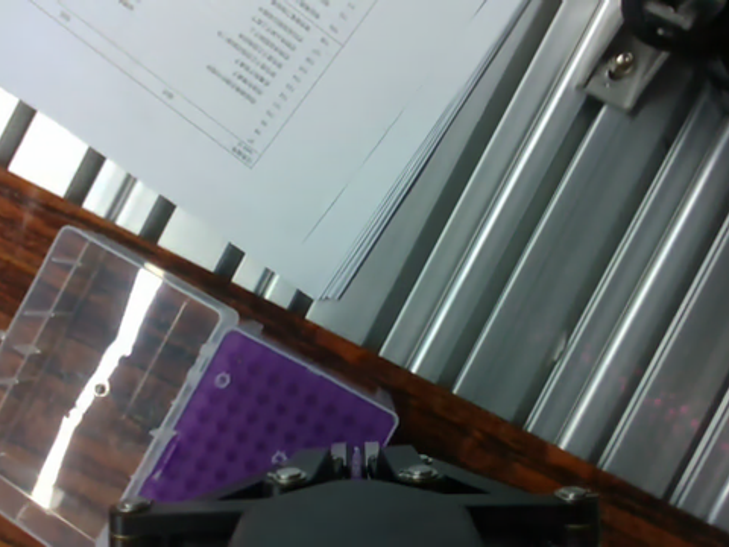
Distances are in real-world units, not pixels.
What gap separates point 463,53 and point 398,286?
0.115m

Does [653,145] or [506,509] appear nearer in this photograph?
[506,509]

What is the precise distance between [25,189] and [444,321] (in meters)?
0.210

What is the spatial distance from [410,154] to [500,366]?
0.365 ft

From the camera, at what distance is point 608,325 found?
1.086 feet

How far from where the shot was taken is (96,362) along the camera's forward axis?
0.329 metres

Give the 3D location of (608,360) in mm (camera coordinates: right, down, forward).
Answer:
(117, 42, 331)

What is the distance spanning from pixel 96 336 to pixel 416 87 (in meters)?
0.193

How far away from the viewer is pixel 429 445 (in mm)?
330

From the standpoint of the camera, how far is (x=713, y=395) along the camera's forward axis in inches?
13.02

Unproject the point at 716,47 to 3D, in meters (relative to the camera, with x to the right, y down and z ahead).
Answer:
(0.154, -0.099, 0.301)

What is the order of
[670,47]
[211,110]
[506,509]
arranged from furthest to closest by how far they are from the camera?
[211,110] → [670,47] → [506,509]

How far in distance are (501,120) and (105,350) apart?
219 millimetres

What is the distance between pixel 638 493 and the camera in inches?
12.97

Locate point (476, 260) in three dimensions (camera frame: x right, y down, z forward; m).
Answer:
(0.054, -0.006, 0.331)

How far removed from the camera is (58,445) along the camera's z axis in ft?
1.082

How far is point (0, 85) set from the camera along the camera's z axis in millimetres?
329

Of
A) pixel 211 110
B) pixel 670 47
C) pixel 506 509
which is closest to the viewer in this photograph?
pixel 506 509

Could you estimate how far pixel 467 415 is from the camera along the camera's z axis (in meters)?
0.330

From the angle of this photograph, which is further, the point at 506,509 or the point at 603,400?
the point at 603,400

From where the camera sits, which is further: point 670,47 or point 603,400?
point 603,400

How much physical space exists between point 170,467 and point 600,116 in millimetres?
252

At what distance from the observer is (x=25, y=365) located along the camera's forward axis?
1.073 feet
